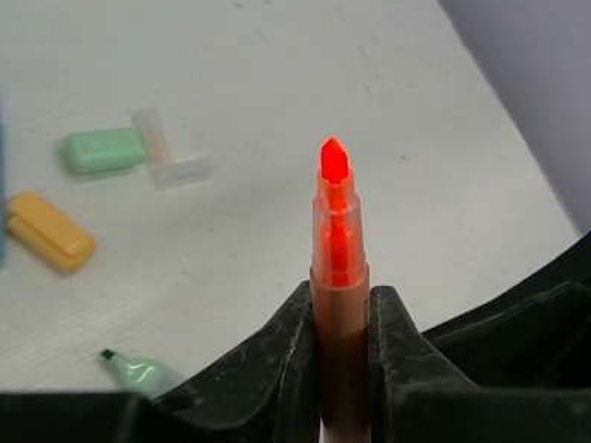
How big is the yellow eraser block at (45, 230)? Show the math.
True span ≈ 4.6 cm
Edge pixels: (9, 202), (85, 261)
Span in the image = √((85 - 9)² + (261 - 202)²) = 96 px
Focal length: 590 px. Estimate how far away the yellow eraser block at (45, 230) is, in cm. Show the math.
Depth = focal length × true span / span in the image = 590 × 4.6 / 96 = 28.3 cm
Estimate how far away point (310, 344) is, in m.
0.117
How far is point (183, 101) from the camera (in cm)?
39.7
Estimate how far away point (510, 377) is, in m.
0.185
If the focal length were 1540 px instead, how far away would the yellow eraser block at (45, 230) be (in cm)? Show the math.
Depth = focal length × true span / span in the image = 1540 × 4.6 / 96 = 73.8 cm
